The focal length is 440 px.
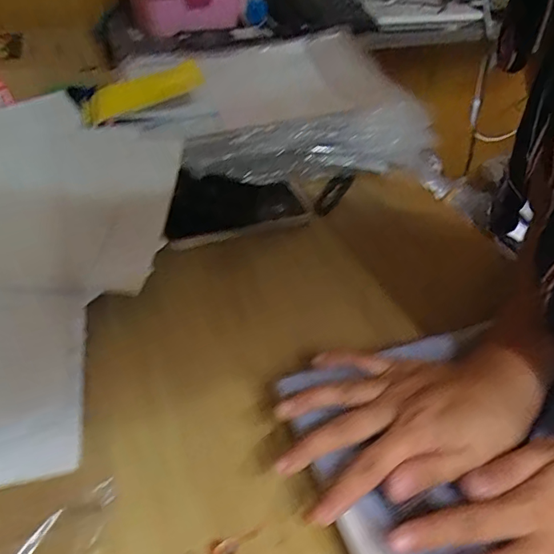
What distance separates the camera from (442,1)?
822 mm

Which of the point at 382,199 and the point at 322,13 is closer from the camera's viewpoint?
the point at 382,199

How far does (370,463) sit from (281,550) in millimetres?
71

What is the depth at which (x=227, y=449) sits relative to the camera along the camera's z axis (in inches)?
11.15

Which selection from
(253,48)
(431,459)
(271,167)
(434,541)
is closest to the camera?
(434,541)

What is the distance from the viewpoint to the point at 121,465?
267mm

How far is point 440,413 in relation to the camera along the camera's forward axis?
9.53 inches

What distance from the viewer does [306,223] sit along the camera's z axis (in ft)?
1.531

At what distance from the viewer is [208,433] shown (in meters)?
0.291

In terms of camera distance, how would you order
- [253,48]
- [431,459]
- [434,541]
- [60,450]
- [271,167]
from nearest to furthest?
[434,541]
[431,459]
[60,450]
[271,167]
[253,48]

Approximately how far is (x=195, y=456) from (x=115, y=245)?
19.1 centimetres

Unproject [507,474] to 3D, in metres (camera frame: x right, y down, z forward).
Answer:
(0.117, 0.100, 0.225)

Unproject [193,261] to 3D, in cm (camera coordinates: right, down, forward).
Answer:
(-7.7, -1.5, 40.8)

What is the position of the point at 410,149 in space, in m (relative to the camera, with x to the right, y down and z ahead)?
(0.164, -0.157, 0.544)

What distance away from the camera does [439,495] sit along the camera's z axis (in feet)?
0.772

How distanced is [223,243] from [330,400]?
212mm

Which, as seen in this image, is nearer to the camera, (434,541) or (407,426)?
(434,541)

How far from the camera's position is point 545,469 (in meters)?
0.220

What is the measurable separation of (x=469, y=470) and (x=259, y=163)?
368 millimetres

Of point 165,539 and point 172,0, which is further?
point 172,0

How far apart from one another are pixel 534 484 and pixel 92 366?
27.5cm

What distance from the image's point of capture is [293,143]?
1.635ft

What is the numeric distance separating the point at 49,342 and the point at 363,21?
2.528ft
